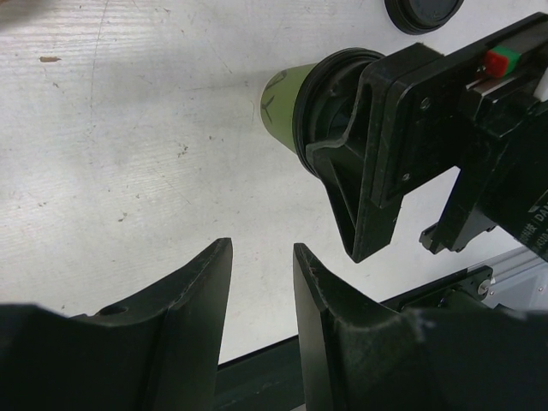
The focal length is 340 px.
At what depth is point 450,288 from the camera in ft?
1.734

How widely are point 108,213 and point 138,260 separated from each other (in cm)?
5.4

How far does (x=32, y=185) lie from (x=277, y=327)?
0.304 metres

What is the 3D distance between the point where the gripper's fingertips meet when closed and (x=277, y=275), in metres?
0.249

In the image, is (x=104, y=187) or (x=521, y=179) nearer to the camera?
(x=521, y=179)

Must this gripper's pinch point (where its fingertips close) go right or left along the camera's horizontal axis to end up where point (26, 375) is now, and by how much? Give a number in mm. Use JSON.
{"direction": "left", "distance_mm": 20}

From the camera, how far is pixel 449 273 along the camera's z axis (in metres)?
0.530

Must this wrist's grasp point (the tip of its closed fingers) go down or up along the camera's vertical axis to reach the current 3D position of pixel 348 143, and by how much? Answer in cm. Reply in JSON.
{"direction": "up", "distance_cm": 4.3}

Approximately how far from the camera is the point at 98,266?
0.303m

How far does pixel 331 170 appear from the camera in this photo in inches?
7.28

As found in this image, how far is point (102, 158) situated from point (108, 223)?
0.057m

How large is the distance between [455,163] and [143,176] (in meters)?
0.243

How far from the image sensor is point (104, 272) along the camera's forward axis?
0.307m

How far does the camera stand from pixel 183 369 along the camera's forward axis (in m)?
0.076

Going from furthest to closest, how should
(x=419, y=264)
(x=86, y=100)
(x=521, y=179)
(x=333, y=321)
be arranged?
(x=419, y=264) → (x=86, y=100) → (x=521, y=179) → (x=333, y=321)

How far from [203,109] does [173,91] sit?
0.028 meters

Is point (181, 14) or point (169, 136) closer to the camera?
point (181, 14)

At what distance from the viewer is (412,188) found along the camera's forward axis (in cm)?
12.6

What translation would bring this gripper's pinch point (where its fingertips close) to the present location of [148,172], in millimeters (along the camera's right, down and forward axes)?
(-102, -49, 141)

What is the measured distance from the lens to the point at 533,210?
4.45 inches

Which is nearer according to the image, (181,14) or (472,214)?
(472,214)

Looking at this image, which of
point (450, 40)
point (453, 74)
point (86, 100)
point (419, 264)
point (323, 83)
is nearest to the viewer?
point (453, 74)

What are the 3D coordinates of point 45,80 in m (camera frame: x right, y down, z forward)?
(-0.162, -0.092, 0.237)

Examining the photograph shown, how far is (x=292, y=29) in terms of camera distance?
0.294 meters

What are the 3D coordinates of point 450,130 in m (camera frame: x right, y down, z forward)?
(0.060, -0.026, 0.112)

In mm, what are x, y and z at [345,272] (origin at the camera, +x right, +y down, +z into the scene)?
(94, 82, 434)

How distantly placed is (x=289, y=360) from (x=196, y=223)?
0.249 m
